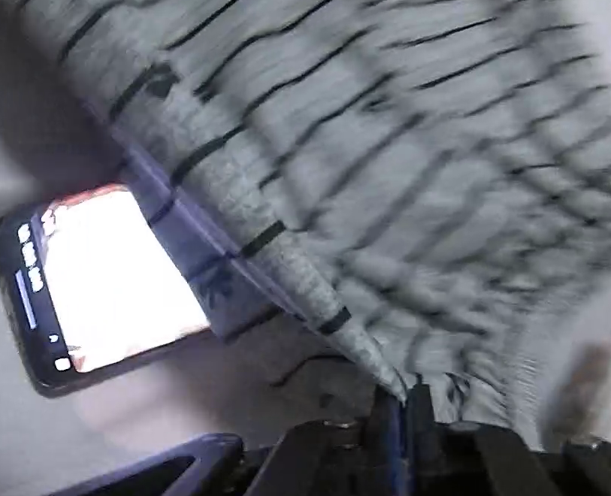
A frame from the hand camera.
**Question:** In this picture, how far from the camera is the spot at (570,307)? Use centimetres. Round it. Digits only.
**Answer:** 32

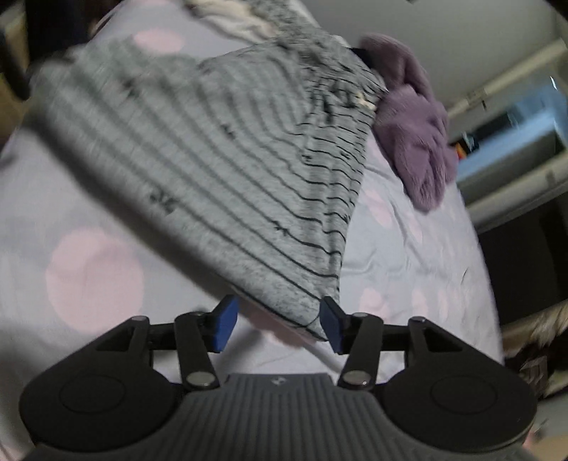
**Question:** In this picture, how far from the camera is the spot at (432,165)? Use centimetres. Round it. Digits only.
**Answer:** 54

